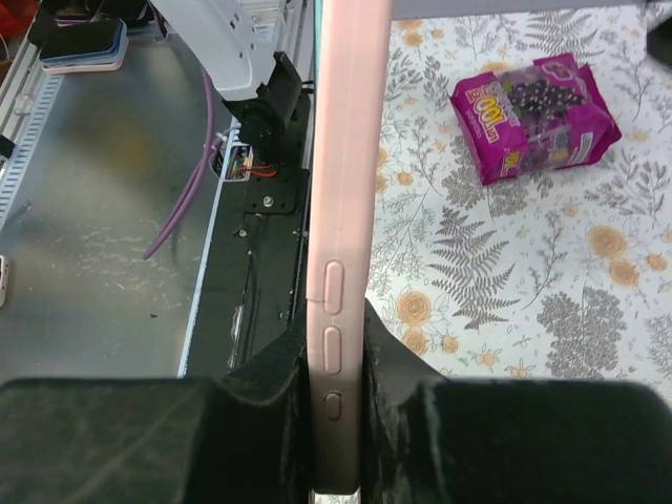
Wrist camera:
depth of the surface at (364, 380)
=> approximately 7.6 cm
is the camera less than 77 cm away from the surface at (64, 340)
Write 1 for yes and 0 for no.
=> 1
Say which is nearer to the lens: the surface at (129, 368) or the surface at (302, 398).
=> the surface at (302, 398)
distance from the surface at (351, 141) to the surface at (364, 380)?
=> approximately 4.4 cm
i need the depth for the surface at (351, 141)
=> approximately 7.6 cm
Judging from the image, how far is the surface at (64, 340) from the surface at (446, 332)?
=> approximately 48.4 cm
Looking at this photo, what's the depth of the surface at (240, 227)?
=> approximately 54.8 cm
